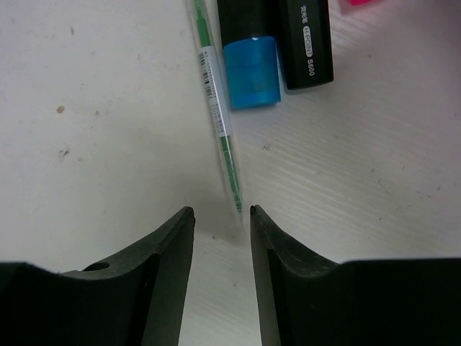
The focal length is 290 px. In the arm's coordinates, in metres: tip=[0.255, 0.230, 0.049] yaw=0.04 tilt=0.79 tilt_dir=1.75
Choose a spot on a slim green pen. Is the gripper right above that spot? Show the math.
Slim green pen: at (210, 66)
Where the gripper would land: (228, 203)
Gap right in the picture ~ -0.007 m
Gap up in the picture ~ 0.078 m
Picture right, in the arm's axes = (cos(yaw), sin(yaw)) = (cos(0.04), sin(0.04)) = (0.999, 0.040)
Picture up, in the arm's axes = (-sin(yaw), cos(yaw)) = (-0.040, 0.999)
Move = gap right * picture right + gap up * picture up = -0.007 * (0.999, 0.040) + 0.078 * (-0.040, 0.999) = (-0.010, 0.078) m
Goal = tip + move = (0.255, 0.230) + (-0.010, 0.078) = (0.245, 0.308) m
Length of the move = sqrt((-0.010)**2 + 0.078**2) = 0.079 m
Lined up (within 0.02 m)? 0.079 >= 0.02, so no
